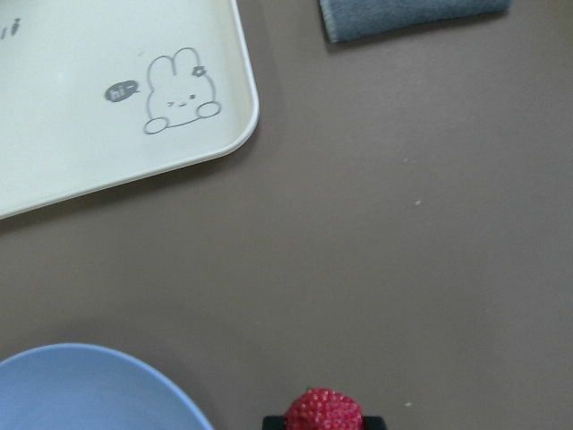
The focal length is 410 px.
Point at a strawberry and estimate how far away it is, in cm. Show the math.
Location: (320, 409)
Edges: (288, 408), (360, 408)
Span in pixels = 360 − 288 = 72 px
True span ≈ 2.6 cm
Distance from the camera = focal length × true span / span in pixels = 410 × 2.6 / 72 = 14.8 cm
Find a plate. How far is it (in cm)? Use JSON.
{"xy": [122, 91], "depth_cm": 31.9}
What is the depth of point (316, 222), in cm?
26.7
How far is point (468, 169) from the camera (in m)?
0.256
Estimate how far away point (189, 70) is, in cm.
31.1
